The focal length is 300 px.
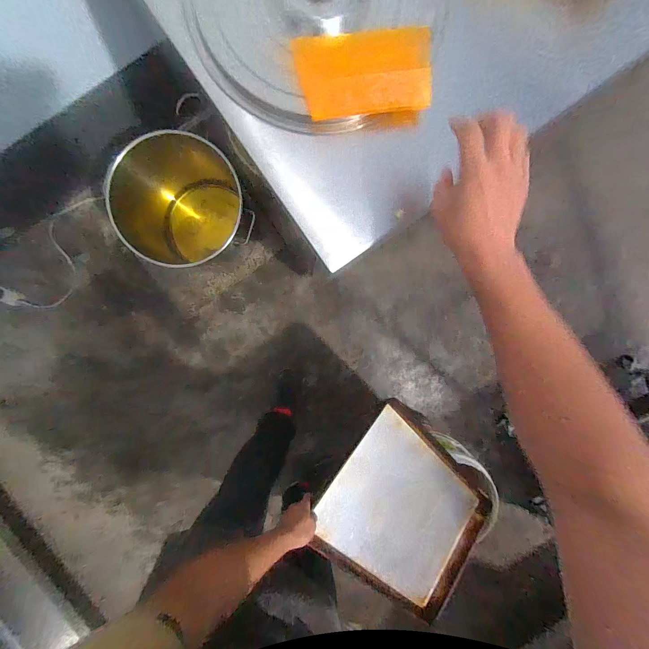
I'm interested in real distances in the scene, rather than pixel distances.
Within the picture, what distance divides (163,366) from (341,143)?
1221 mm

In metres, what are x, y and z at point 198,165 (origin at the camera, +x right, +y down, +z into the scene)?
(-0.453, -0.574, 1.098)

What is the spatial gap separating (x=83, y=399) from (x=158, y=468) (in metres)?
0.436

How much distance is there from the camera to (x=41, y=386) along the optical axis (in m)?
1.259

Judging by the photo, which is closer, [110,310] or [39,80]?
[39,80]

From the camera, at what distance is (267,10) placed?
1.404 feet

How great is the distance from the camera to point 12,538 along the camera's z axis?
43.39 inches

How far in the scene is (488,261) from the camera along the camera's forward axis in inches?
13.29

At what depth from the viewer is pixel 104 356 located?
1321 millimetres

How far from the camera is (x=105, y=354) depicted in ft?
4.339

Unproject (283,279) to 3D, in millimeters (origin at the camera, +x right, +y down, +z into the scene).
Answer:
(-171, -190, 1271)

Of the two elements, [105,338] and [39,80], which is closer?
[39,80]

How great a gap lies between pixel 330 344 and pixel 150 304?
79.0 cm

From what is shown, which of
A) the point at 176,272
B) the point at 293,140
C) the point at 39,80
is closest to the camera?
the point at 293,140

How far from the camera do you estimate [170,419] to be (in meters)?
1.333

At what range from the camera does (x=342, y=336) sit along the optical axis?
130.6 cm

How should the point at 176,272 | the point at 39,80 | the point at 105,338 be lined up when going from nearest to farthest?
1. the point at 39,80
2. the point at 176,272
3. the point at 105,338

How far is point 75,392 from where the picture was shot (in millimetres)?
1303

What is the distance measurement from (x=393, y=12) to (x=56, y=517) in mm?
1878

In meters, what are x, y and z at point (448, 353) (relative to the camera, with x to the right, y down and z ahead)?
(0.537, 0.125, 1.316)

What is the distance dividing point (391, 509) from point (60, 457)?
52.66 inches

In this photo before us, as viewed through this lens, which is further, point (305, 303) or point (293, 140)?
point (305, 303)

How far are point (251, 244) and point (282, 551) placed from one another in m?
1.014
